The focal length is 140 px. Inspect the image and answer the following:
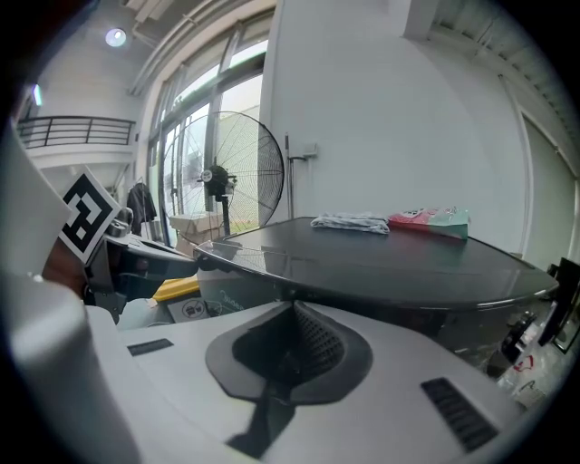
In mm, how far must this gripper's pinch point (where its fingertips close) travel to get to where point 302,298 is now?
17

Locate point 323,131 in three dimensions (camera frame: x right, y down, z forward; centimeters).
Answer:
(20.6, -63.6, 73.1)

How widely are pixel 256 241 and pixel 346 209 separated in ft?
2.34

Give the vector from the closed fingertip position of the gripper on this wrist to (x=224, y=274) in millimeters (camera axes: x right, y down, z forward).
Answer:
(-69, -7, 37)

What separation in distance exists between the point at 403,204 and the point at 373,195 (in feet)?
0.64

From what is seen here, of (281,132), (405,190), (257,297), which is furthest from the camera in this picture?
(281,132)

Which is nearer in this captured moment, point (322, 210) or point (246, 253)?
point (246, 253)

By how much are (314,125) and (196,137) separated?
1.82 meters

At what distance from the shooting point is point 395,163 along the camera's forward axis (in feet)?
2.09

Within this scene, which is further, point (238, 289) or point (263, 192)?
point (263, 192)

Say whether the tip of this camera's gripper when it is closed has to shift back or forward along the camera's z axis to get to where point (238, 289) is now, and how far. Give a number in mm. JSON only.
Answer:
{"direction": "forward", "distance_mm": 30}

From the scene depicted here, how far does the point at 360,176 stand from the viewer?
72.4 centimetres

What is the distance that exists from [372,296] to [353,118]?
3.269 ft

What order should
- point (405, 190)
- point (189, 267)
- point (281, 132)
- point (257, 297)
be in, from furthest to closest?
point (281, 132)
point (405, 190)
point (189, 267)
point (257, 297)

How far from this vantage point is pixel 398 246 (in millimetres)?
171

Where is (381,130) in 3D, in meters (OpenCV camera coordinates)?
(0.540, -0.621, 0.617)

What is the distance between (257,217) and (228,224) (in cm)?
21.8

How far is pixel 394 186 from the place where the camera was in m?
0.67

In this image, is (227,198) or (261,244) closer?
(261,244)

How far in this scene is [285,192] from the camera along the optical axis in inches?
33.71

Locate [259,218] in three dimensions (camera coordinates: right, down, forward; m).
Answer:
(-0.228, -0.106, 0.978)

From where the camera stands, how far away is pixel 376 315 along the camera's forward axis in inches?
3.51

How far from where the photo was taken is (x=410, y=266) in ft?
0.41

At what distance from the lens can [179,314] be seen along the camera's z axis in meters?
0.53

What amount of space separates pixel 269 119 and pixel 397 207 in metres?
1.04

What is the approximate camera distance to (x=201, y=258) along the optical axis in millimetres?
161

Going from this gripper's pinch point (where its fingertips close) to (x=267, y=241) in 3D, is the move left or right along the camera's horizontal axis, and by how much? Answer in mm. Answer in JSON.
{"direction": "left", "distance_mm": 29}
